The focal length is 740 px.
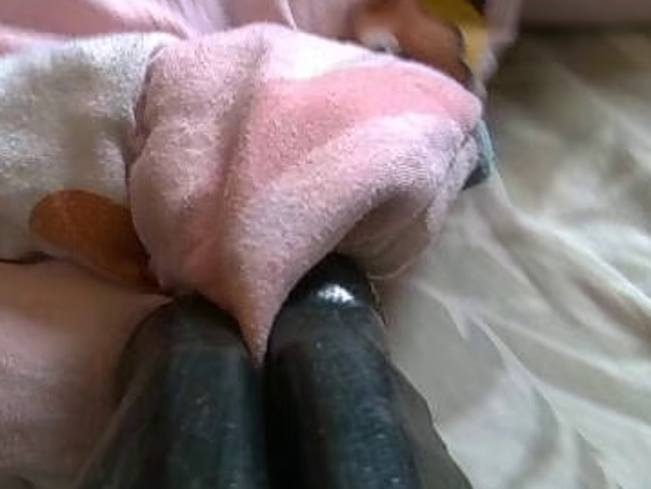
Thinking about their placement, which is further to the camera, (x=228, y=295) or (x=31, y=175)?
(x=31, y=175)

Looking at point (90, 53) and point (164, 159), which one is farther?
point (90, 53)

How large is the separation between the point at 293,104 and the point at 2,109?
4.5 centimetres

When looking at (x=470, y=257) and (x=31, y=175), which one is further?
(x=470, y=257)

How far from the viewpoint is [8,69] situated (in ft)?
0.35

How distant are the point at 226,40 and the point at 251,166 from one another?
36 mm

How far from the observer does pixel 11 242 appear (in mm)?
103

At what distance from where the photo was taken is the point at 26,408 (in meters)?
0.09

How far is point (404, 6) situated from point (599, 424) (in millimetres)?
126

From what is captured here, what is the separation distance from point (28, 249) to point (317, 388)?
60 millimetres

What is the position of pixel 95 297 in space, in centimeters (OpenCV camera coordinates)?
(-3.2, 0.7, 9.7)

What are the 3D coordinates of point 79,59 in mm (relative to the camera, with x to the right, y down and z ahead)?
(-37, -28, 107)

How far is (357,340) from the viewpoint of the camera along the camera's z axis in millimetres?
68

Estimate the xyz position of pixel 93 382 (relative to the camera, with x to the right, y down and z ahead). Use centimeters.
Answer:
(-3.0, 1.8, 9.0)

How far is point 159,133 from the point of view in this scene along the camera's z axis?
0.305ft

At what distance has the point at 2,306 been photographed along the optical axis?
97 millimetres

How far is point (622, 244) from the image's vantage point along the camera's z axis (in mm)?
214

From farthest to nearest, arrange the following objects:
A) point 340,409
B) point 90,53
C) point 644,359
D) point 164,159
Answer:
point 644,359 → point 90,53 → point 164,159 → point 340,409

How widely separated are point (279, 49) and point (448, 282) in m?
0.11

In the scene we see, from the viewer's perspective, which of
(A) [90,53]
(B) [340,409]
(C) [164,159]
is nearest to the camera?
(B) [340,409]

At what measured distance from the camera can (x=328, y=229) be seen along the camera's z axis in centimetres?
7.9

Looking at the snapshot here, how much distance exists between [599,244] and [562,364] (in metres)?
0.04

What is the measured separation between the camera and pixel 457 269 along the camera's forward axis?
0.21 m
